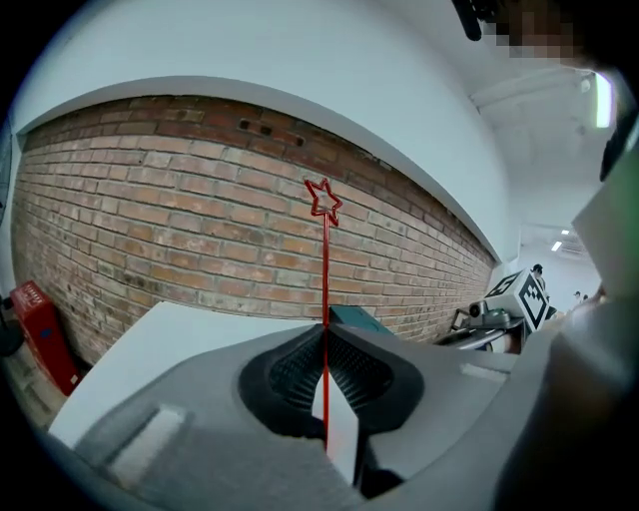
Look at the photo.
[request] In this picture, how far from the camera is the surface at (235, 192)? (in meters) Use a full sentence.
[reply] Relative to the camera, the surface at (235, 192) sits at a depth of 0.404 m.
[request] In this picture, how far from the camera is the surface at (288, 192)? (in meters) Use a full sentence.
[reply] Relative to the camera, the surface at (288, 192) sits at a depth of 0.461 m.
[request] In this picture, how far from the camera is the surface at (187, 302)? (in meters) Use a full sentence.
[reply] Relative to the camera, the surface at (187, 302) sits at a depth of 0.389 m.
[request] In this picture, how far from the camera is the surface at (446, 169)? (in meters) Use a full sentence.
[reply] Relative to the camera, the surface at (446, 169) sits at a depth of 0.534 m.
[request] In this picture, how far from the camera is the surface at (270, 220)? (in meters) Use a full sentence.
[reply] Relative to the camera, the surface at (270, 220) sits at a depth of 0.454 m.
